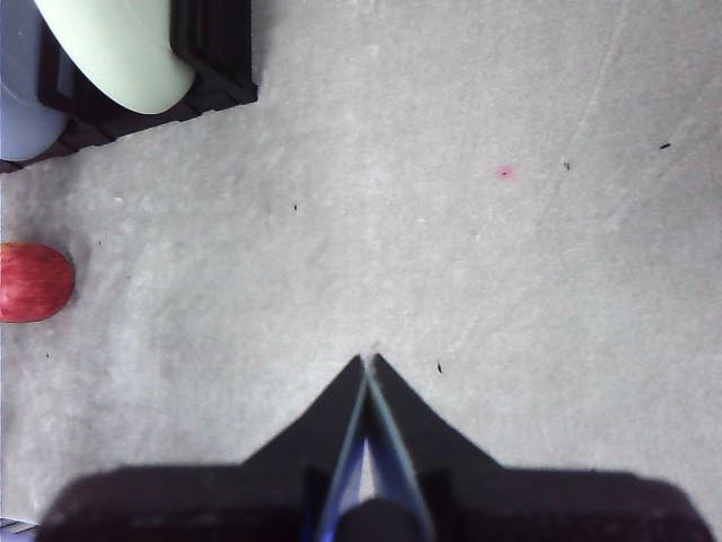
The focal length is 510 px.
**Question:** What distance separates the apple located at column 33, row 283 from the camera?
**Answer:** From where the picture was taken, the apple located at column 33, row 283 is about 44.0 centimeters away.

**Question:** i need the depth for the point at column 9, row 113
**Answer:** The range from the camera to the point at column 9, row 113 is 40.0 centimeters.

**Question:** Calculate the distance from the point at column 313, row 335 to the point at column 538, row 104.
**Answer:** The point at column 538, row 104 lies at a distance from the point at column 313, row 335 of about 22.0 centimeters.

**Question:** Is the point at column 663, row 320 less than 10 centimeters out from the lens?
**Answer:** No.

